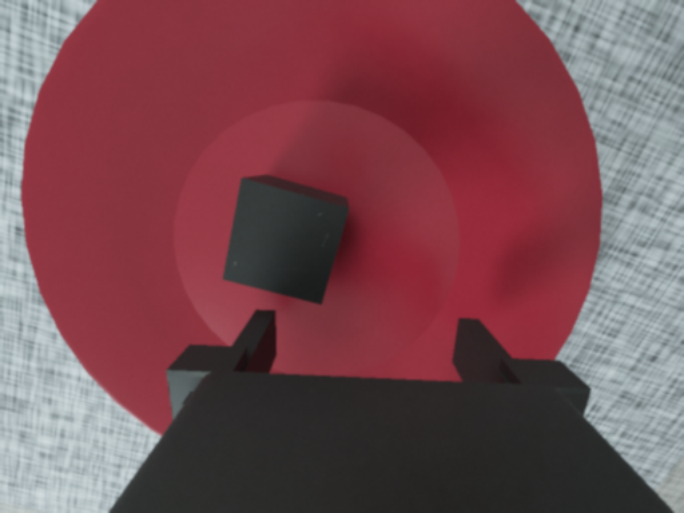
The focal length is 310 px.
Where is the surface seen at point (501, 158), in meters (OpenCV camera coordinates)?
(0.069, -0.042, 0.135)

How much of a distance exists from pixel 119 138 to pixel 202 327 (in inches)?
3.76

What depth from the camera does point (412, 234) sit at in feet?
0.50

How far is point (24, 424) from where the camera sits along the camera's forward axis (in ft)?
0.62

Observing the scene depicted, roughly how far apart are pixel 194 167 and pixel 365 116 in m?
0.08

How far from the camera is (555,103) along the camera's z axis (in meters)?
0.12

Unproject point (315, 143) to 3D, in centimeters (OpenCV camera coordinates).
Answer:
(-1.2, -5.1, 14.1)

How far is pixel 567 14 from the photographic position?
0.429ft

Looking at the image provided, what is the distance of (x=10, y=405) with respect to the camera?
0.609ft

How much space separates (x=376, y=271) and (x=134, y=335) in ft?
0.41

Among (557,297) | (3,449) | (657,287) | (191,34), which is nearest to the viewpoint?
(191,34)

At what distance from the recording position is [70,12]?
130 mm

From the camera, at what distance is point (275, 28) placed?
121 millimetres

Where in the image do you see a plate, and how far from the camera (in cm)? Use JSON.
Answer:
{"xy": [334, 112], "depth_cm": 13.7}

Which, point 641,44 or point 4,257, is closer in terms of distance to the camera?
point 641,44

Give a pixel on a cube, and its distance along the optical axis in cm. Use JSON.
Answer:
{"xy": [285, 237], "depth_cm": 11.3}

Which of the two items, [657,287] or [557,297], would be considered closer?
[557,297]

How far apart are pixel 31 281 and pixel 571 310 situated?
0.875 ft

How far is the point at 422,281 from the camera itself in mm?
159
